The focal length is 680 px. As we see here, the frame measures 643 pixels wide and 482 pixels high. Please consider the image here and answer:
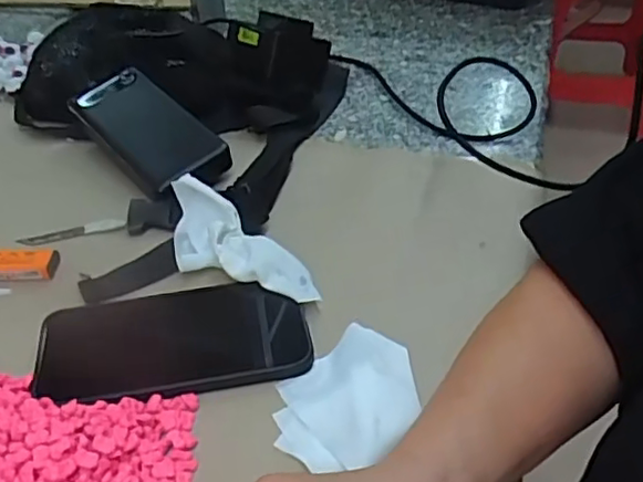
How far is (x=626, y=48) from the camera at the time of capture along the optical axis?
7.468 feet

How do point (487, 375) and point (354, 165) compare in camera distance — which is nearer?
point (487, 375)

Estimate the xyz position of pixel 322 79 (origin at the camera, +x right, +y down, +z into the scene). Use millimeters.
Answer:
(1, -159, 664)

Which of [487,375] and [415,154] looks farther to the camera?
[415,154]

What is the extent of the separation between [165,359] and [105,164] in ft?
0.729

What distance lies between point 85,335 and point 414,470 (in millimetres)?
245

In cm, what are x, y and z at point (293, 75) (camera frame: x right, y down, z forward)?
(-2.6, -15.6, 63.8)

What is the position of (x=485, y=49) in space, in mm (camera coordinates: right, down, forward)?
(177, -208, 743)

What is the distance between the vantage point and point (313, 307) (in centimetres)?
43.6

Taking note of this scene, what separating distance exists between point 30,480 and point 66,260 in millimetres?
198

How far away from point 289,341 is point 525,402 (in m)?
0.182

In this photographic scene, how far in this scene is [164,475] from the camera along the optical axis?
1.132 ft

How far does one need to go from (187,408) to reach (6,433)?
0.310 feet

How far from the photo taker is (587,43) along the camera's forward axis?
83.63 inches

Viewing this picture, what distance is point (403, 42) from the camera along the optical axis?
0.769 meters

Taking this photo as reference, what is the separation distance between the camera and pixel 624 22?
88.61 inches

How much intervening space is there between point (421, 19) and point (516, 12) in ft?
0.381

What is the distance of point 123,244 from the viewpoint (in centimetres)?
49.7

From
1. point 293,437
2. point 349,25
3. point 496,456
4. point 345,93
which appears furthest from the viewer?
point 349,25

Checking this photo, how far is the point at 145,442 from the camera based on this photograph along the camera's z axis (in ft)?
1.165

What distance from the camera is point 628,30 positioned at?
2.276 m

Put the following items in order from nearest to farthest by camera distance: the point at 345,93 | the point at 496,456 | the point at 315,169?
the point at 496,456 < the point at 315,169 < the point at 345,93
